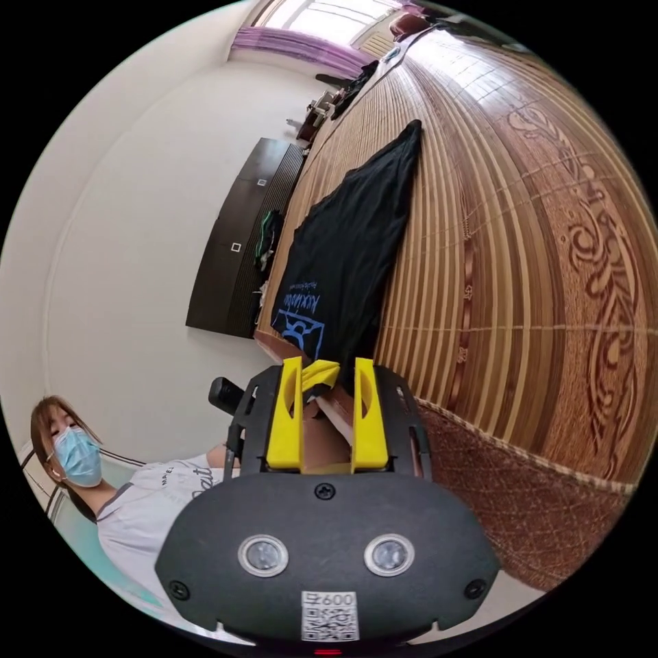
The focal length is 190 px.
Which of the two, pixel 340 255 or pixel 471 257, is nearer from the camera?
pixel 471 257

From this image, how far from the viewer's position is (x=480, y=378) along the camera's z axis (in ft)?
0.403

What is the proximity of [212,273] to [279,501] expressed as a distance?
2.239m

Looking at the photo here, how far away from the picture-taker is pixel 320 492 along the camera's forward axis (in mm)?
44

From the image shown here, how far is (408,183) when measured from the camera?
0.778ft

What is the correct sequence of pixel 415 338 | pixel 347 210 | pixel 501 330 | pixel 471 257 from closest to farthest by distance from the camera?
pixel 501 330
pixel 471 257
pixel 415 338
pixel 347 210

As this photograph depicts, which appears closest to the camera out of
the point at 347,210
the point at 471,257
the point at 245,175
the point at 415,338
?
the point at 471,257

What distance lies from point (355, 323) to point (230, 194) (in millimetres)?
2493

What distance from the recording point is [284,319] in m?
0.719

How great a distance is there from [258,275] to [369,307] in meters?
1.951

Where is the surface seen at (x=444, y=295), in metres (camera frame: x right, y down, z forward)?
(0.124, -0.046, 0.182)

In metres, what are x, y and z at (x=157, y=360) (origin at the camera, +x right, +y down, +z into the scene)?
(-1.944, 0.254, 1.669)

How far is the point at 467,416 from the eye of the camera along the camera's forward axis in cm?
12.6

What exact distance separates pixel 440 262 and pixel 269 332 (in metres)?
0.951

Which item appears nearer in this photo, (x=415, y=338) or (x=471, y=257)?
(x=471, y=257)

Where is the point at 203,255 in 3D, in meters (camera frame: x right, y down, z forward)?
(-1.362, -0.891, 1.718)

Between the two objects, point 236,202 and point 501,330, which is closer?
point 501,330

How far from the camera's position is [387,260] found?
0.849ft

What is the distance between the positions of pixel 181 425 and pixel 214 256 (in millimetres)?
2031

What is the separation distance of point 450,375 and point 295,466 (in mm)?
164

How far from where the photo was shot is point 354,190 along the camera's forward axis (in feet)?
1.309

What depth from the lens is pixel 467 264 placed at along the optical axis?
0.154 m

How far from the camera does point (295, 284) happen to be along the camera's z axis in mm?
695
